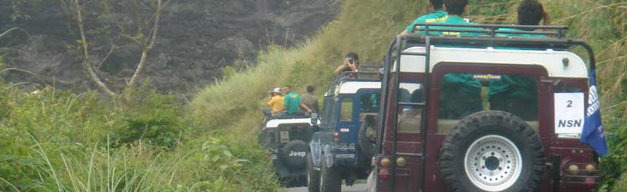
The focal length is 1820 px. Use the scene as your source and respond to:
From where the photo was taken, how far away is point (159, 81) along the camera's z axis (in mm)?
78792

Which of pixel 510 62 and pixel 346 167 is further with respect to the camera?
pixel 346 167

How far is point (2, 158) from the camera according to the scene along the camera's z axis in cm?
1448

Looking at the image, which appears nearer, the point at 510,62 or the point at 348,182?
the point at 510,62

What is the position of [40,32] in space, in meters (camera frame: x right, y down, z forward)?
(-11.73, -2.76, 78.22)

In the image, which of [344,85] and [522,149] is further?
[344,85]

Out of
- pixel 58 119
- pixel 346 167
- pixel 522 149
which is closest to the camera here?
pixel 522 149

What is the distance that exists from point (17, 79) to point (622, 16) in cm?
5146

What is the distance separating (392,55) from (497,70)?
57.4 inches

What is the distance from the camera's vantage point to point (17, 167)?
14829 millimetres

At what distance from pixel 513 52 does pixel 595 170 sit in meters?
1.12

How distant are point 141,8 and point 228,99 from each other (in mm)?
16338

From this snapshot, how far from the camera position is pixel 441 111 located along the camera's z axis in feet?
50.0

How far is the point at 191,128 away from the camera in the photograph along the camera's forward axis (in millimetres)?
29570

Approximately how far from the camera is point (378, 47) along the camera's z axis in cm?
4549

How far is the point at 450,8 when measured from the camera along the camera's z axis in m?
18.0

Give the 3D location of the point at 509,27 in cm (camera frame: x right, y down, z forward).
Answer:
(156, -55, 1453)

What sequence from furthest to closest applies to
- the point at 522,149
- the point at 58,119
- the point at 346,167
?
the point at 346,167 > the point at 58,119 > the point at 522,149

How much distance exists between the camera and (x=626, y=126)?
20.6 meters

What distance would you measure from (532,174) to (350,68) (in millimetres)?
17031

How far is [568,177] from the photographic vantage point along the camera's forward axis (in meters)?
13.9

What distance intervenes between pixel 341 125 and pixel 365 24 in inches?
840

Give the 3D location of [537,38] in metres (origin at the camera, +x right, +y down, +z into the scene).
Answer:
(1.83, -0.47, 14.88)
